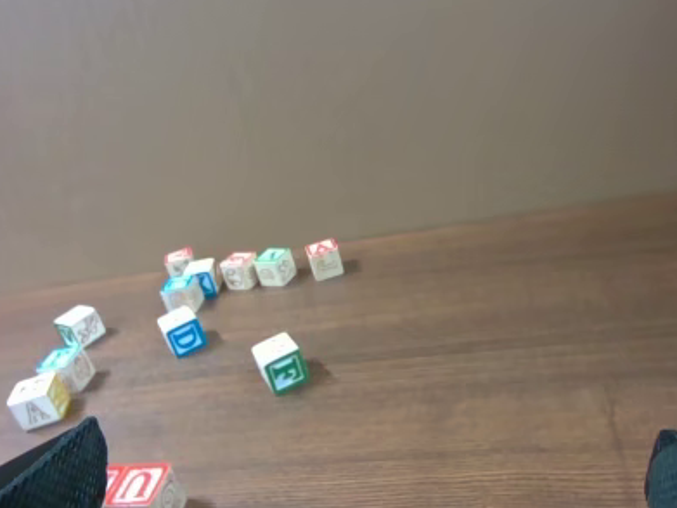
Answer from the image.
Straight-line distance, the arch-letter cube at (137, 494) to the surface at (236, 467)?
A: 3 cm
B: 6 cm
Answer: B
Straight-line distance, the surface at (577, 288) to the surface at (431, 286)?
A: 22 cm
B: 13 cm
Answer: B
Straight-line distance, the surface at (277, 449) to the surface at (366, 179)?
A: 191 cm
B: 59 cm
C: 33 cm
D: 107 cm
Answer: C
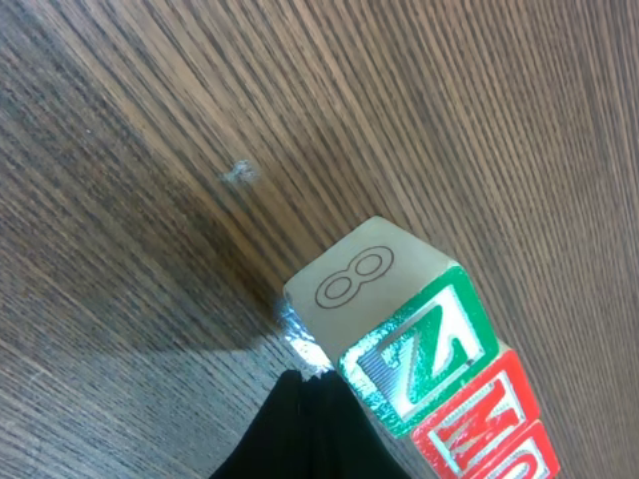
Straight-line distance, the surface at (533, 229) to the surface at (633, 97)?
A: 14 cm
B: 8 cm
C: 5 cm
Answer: C
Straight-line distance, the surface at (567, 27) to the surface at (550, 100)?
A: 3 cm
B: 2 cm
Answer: B
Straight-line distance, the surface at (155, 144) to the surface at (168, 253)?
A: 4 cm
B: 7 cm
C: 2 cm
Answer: C
